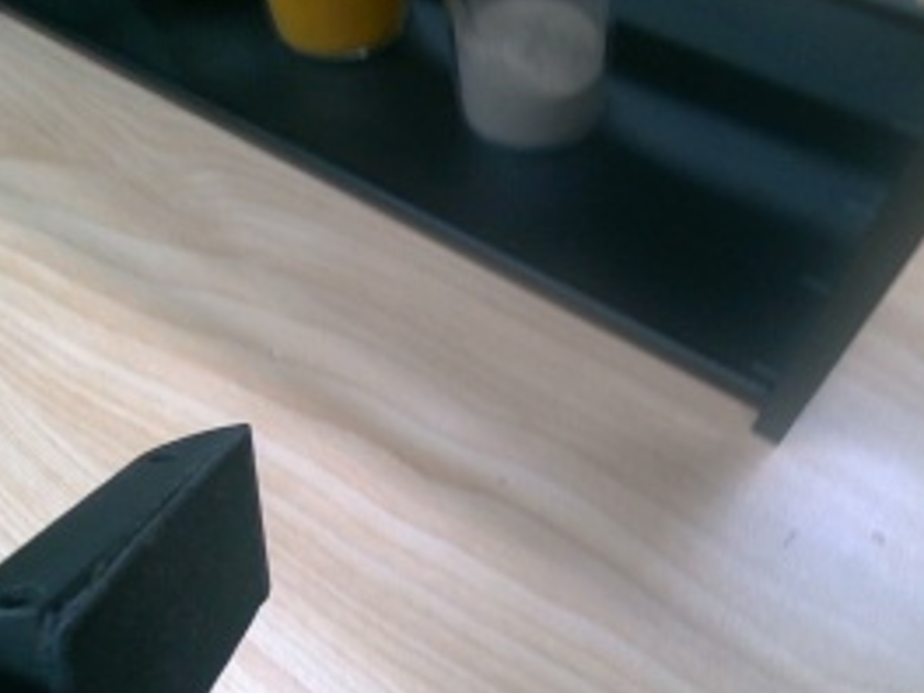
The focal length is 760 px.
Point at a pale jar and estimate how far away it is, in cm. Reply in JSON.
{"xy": [530, 61], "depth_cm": 28.3}
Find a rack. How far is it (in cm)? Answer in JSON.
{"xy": [708, 243], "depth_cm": 29.6}
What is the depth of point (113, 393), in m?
0.277
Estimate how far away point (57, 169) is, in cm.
32.2
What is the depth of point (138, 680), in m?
0.067
